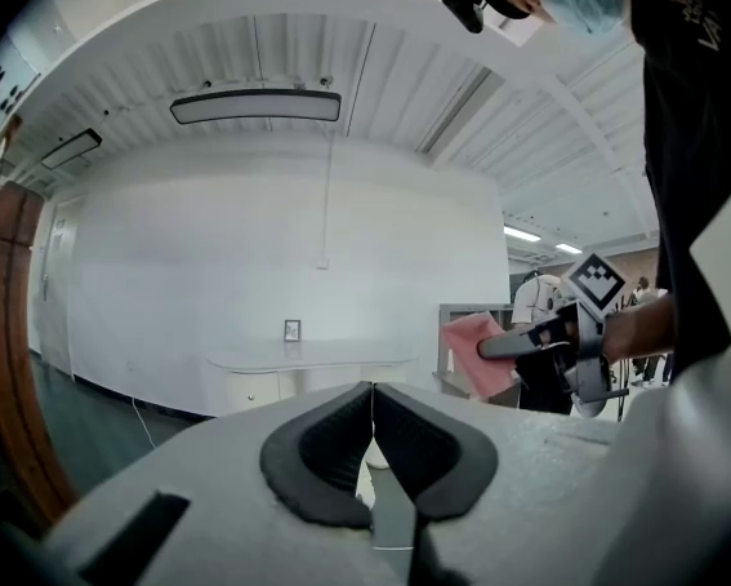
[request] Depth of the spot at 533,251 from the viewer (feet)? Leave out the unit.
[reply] 13.8
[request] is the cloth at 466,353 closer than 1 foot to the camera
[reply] yep
